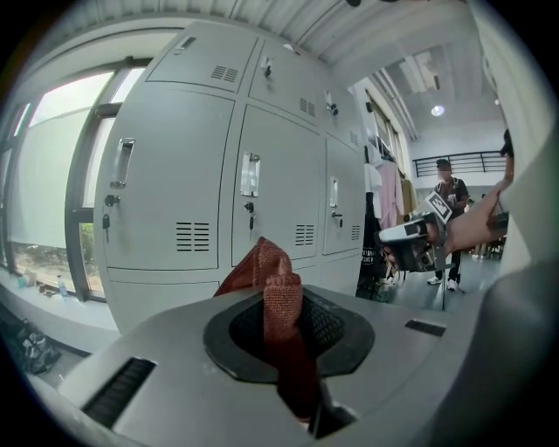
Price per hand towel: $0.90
what's the real distance the cloth @ x=279, y=297 to the point at x=276, y=322
I need it in meters. Just the number.
Answer: 0.022
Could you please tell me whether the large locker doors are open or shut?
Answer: The large locker doors are shut.
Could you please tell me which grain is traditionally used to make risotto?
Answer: Rice
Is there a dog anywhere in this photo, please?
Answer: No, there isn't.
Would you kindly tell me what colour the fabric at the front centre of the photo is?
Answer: The fabric is reddish-brown.
How far away does the cloth @ x=279, y=297 sit from the point where this was shot in meters? Just the number.
Answer: 0.080
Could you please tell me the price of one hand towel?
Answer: $0.90
whats closer to the camera the point at x=172, y=173 or the point at x=370, y=165
Answer: point at x=172, y=173
